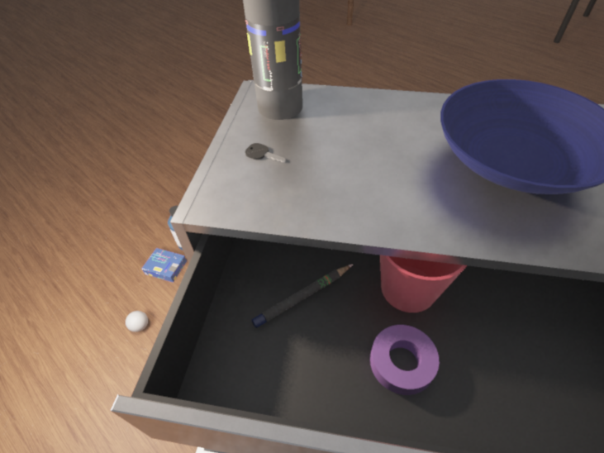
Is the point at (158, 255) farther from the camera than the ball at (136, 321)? yep
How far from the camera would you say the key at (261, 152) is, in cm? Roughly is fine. ~45 cm
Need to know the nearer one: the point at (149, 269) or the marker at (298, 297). the marker at (298, 297)
